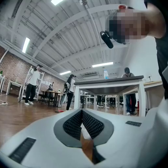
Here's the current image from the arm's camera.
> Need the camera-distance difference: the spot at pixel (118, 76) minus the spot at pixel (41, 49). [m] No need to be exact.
2.4 m
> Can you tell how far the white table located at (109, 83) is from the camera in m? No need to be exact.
0.5 m
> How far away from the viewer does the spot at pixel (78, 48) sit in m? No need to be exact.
2.3 m
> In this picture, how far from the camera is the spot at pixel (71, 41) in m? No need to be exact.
1.9 m
